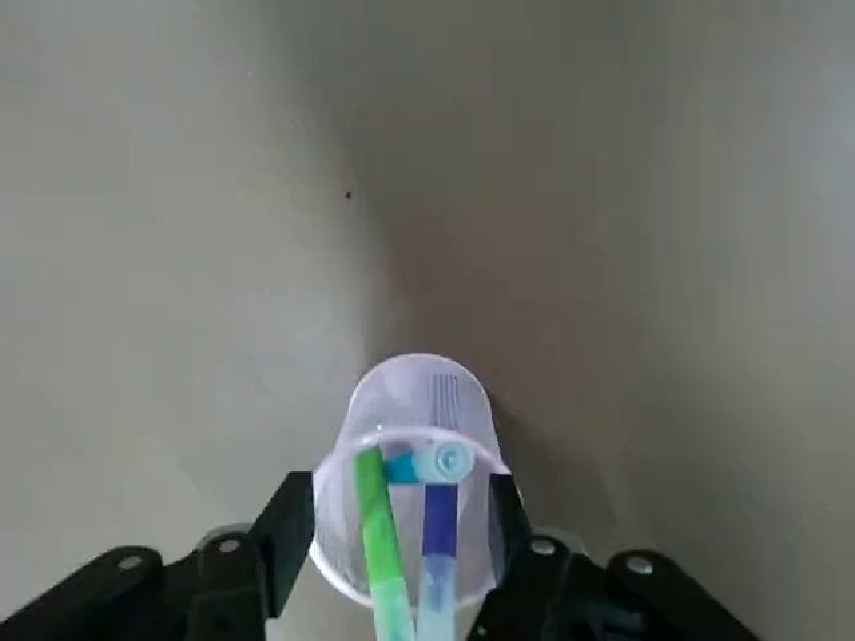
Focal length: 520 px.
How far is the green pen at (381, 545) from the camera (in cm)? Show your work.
Physical size ≈ 1.5 cm
Opposite edges: (363, 548), (398, 543)
Apparent size = √((398 − 363)² + (548 − 543)²) = 35 px
Depth = focal length × physical size / apparent size = 520 × 1.5 / 35 = 22.3 cm
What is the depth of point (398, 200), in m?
0.264
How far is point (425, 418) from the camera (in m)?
0.204
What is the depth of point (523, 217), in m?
0.266
